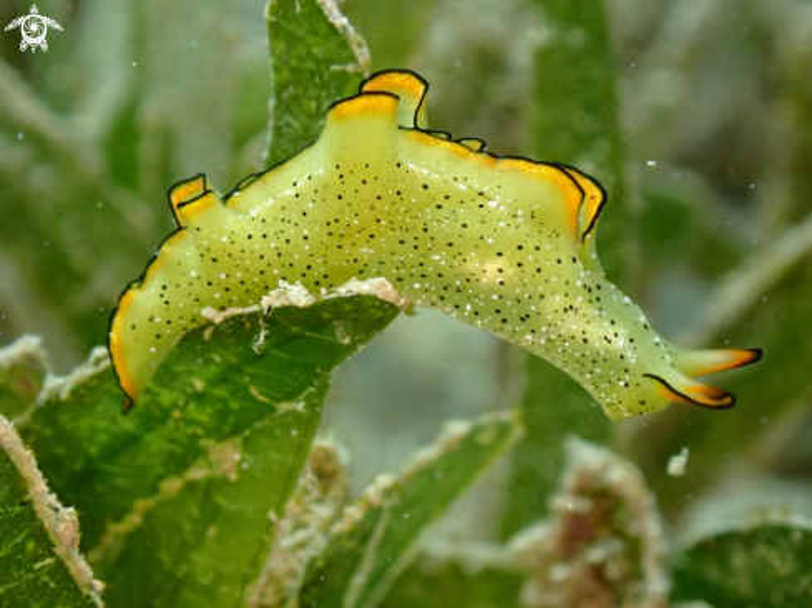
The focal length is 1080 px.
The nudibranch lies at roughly 45 mm from the camera.
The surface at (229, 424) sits 47 mm from the camera.
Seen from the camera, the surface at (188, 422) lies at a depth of 47 mm.
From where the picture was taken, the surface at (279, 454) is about 48 mm away.
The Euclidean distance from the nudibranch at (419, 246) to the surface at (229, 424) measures 11 mm.
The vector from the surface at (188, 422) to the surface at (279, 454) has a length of 4 mm.
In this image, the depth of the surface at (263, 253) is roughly 45 mm.
